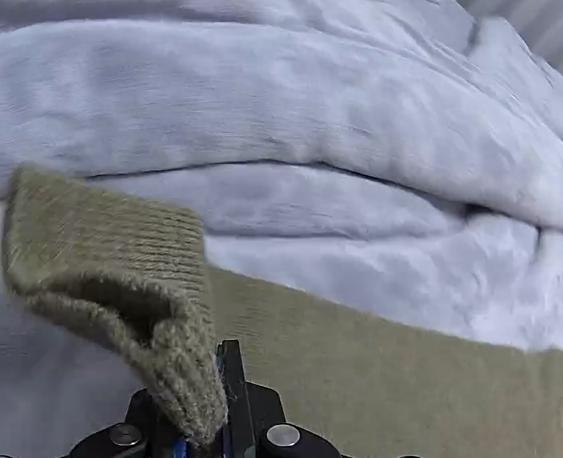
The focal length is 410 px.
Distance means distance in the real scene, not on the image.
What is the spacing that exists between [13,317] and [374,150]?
20.1 cm

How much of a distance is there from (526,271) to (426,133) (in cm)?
22.8

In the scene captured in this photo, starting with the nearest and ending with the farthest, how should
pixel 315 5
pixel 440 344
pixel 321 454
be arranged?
1. pixel 321 454
2. pixel 440 344
3. pixel 315 5

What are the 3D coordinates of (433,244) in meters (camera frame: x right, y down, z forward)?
(0.100, 0.009, 0.260)

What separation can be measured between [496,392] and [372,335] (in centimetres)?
11.9

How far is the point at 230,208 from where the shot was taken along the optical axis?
19.7cm

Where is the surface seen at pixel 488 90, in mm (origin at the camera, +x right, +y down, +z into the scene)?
(266, -171, 456)

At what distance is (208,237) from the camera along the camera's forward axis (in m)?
0.19

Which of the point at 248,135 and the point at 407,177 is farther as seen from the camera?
the point at 407,177

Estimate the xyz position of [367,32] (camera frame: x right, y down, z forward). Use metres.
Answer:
(0.093, -0.195, 0.379)

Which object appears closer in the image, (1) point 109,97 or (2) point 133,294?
(2) point 133,294

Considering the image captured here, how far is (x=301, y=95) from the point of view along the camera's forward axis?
200mm

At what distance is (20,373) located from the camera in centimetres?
12.4

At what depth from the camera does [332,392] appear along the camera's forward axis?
0.589ft

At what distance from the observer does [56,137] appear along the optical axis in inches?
5.78

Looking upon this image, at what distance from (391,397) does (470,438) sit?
0.07m

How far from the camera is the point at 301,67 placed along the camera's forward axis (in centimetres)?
20.1

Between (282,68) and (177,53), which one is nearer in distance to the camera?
(177,53)

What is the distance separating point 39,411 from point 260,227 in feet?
0.43

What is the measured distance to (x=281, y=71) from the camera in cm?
19.4

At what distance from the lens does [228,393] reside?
9.1 cm

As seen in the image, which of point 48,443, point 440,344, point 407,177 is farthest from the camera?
point 407,177
